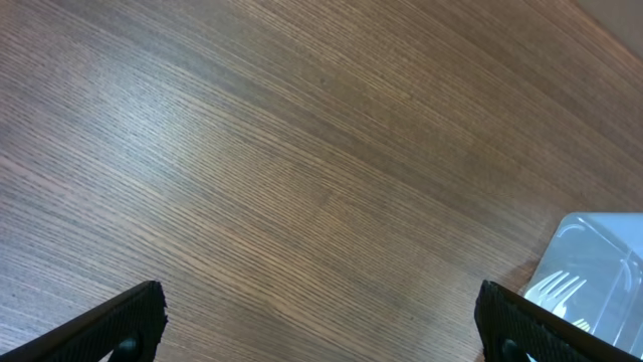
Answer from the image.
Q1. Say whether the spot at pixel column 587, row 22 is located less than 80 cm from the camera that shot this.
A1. yes

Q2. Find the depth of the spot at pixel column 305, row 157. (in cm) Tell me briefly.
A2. Somewhere near 24.7 cm.

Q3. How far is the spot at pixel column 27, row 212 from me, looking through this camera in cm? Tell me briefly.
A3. I'd say 20.6 cm.

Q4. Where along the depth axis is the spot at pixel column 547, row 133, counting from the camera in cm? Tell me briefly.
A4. Its depth is about 29.9 cm.

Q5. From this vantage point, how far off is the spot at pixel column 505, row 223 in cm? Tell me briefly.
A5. The depth is 28.5 cm.

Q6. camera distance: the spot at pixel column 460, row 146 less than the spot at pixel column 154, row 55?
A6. no

